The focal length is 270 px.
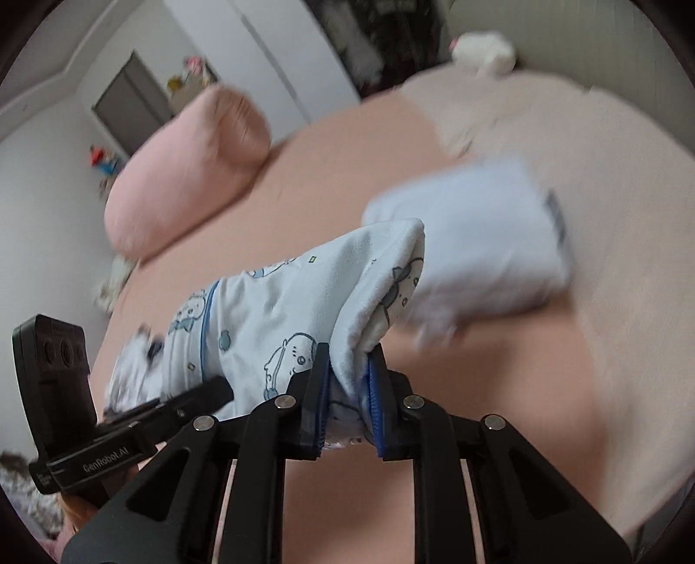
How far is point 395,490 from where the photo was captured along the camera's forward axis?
0.20 m

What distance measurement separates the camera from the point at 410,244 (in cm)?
12.3

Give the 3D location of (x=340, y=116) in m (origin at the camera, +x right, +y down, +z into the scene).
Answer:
(-0.032, -0.715, 0.935)

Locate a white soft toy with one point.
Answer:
[482, 54]

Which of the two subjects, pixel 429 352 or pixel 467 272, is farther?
pixel 429 352

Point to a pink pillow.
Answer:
[187,174]

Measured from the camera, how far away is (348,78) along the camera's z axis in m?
1.37

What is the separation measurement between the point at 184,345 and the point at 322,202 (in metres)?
0.46

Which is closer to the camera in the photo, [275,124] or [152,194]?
[152,194]

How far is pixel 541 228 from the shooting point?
0.593ft

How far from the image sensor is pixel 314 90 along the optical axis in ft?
4.71

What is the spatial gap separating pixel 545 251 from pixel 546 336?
0.10 metres

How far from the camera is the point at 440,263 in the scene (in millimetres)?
213

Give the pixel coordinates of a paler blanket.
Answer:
(587, 143)

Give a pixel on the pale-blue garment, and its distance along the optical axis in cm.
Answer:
(304, 304), 13.7 cm

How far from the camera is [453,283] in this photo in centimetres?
20.8

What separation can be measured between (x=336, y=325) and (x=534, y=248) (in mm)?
174

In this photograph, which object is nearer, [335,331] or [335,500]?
[335,331]

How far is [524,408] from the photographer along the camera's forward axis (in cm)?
19.0

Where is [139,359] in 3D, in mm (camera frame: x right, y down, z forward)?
(-468, 151, 458)

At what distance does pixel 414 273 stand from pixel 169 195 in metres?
0.94
